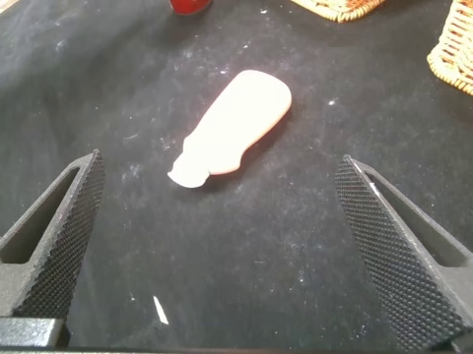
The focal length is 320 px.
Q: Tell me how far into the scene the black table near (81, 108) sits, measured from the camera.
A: 38.2 centimeters, roughly.
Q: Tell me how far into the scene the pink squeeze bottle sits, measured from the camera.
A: 26.0 centimeters, roughly.
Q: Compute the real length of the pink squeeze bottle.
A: Roughly 11.9 centimeters.
